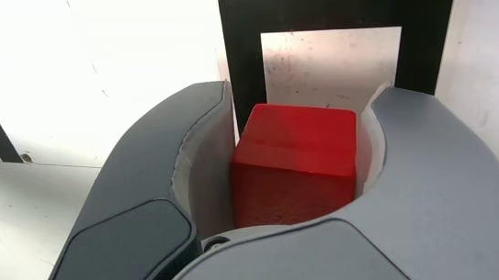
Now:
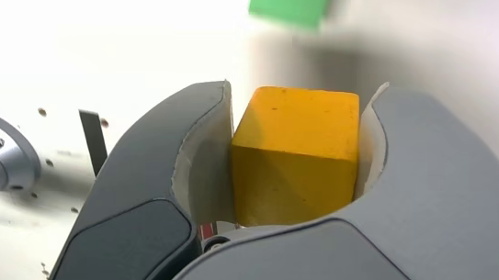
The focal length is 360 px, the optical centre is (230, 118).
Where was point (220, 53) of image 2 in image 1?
out of view
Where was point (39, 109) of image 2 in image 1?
out of view
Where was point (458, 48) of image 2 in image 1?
out of view
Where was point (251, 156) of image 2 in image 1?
moved
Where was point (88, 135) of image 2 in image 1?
out of view
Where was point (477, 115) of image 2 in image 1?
out of view
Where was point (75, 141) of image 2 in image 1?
out of view
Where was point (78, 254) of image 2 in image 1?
on the gripper
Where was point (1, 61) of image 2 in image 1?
out of view
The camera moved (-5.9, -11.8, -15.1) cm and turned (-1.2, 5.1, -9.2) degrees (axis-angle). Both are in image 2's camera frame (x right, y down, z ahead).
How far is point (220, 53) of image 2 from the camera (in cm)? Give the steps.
Same point in image 1: out of view, so can't triangulate
Depth by eye ≈ 25.7 cm
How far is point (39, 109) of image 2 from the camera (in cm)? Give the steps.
Same point in image 1: out of view, so can't triangulate
Depth by eye ≈ 33.3 cm
